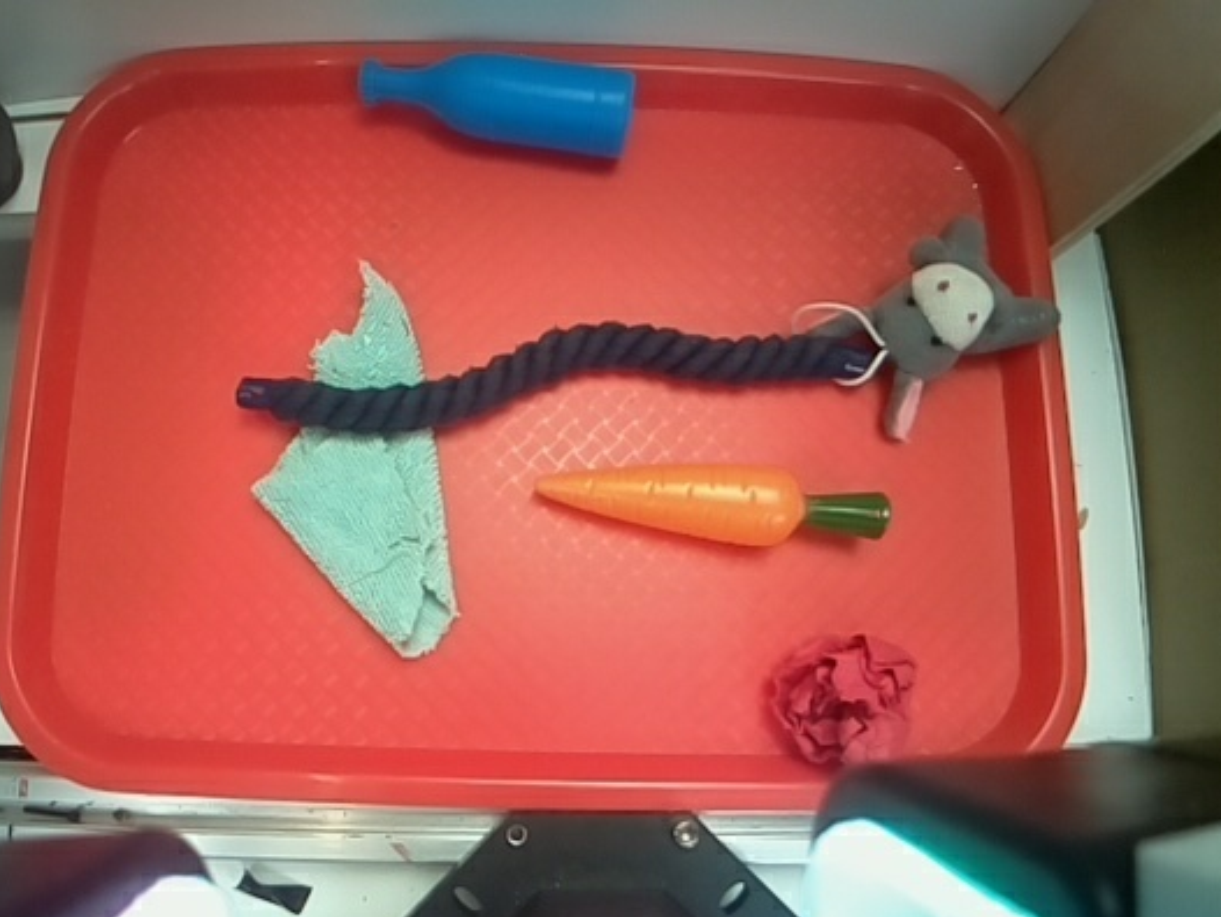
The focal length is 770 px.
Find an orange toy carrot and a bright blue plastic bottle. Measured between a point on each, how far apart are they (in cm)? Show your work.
Orange toy carrot: at (697, 502), depth ≈ 27.6 cm
Bright blue plastic bottle: at (502, 105), depth ≈ 28.6 cm
Offset across the image ≈ 16.9 cm
Depth offset = 28.6 − 27.6 = 1.0 cm
Straight-line distance = √(offset across the image² + depth offset²) = √(16.9² + 1.0²) = 16.9 cm
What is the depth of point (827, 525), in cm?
28.1
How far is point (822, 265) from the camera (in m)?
0.31
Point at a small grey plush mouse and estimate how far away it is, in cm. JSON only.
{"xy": [952, 309], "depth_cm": 26.8}
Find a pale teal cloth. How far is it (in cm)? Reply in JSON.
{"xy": [372, 497], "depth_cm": 28.7}
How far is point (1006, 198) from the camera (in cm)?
30.3
